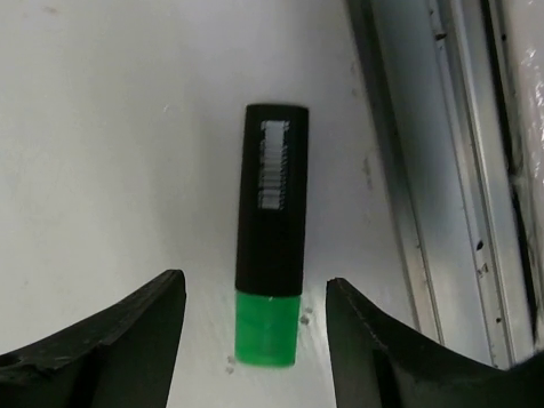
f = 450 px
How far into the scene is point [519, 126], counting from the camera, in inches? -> 6.5 inches
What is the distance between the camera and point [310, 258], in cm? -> 18.5 centimetres
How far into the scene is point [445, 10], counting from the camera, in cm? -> 16.6 centimetres
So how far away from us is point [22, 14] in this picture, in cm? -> 18.0 centimetres
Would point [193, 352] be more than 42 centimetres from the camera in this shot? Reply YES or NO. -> NO
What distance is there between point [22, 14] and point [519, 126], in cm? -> 19.5 centimetres
